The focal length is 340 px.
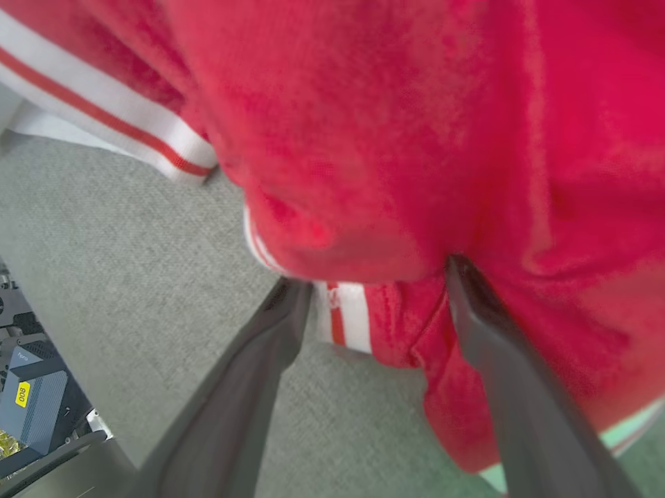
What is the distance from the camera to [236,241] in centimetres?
10.4

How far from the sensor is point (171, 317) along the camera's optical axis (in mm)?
116

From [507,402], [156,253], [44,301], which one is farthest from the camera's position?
[44,301]

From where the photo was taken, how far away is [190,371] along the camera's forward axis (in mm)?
115

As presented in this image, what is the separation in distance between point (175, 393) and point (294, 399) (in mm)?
45

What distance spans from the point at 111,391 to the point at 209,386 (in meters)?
0.093

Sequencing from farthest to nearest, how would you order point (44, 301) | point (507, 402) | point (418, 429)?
1. point (44, 301)
2. point (418, 429)
3. point (507, 402)

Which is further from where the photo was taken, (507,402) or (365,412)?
(365,412)

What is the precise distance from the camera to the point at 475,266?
0.088m

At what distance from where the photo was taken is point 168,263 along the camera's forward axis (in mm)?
114

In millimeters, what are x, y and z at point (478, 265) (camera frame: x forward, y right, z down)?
(88, 40, 5)

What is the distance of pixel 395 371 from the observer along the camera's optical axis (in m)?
0.094

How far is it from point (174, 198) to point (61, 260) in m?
0.062

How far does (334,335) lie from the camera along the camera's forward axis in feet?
0.320

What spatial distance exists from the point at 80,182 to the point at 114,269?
3.4cm

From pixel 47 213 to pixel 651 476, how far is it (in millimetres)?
208

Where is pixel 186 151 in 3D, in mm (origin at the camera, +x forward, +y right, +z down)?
(102, -42, -28)

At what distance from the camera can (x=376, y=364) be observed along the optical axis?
0.312 feet

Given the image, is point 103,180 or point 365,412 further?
point 103,180

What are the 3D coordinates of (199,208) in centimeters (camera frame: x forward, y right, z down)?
(10.8, -4.0, -1.2)

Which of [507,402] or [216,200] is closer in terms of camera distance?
[507,402]

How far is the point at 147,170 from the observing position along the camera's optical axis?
11.5 centimetres

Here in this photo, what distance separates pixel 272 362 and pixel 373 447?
0.144ft
